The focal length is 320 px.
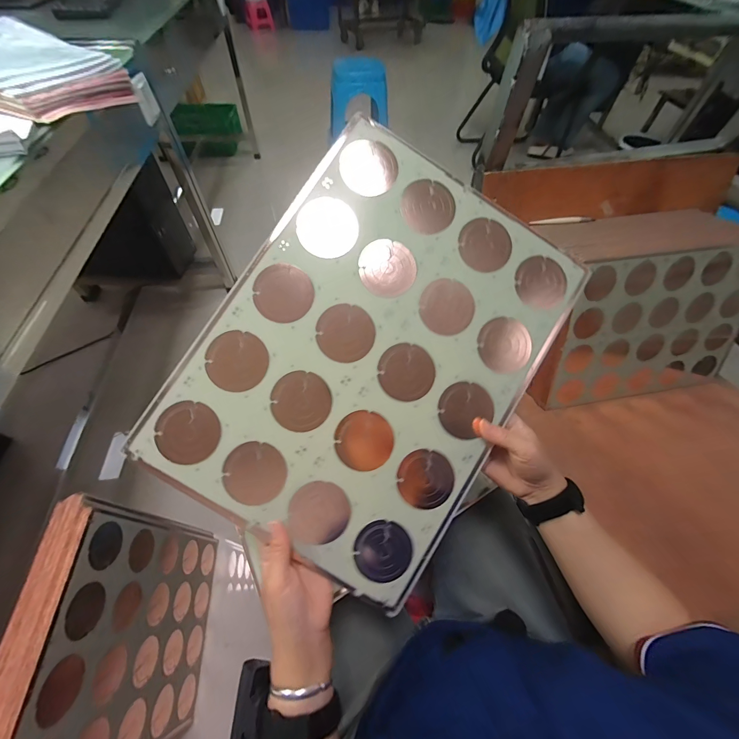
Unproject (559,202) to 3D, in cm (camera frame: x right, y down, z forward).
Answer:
(39.1, -34.3, 66.2)

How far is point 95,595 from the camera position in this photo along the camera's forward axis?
0.461 metres

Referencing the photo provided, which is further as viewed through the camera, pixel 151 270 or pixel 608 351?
pixel 151 270

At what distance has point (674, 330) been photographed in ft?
2.247

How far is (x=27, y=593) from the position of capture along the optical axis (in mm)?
408

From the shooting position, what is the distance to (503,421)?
0.361m

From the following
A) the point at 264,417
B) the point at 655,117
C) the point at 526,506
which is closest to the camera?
the point at 264,417

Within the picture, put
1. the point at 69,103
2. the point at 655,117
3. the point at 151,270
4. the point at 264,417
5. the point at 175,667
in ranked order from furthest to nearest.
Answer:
the point at 655,117 → the point at 151,270 → the point at 175,667 → the point at 69,103 → the point at 264,417

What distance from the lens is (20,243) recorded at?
44.9cm

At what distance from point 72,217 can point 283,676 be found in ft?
2.373

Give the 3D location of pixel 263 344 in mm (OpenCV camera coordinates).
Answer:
(-113, -27, 344)

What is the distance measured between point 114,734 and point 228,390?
572mm

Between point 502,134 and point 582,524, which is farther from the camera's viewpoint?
point 502,134

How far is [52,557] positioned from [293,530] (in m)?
0.364

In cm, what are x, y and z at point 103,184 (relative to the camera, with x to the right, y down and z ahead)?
(-51.0, -35.5, 61.9)

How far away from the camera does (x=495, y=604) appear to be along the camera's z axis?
0.456m

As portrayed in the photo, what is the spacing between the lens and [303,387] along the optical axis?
34.4cm

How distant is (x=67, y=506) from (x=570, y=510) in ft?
2.192

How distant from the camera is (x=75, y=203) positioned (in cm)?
54.7

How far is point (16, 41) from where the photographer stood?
0.589m

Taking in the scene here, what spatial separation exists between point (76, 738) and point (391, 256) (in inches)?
28.67

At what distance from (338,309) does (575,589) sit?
41.0 cm

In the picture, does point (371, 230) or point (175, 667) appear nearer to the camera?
point (371, 230)
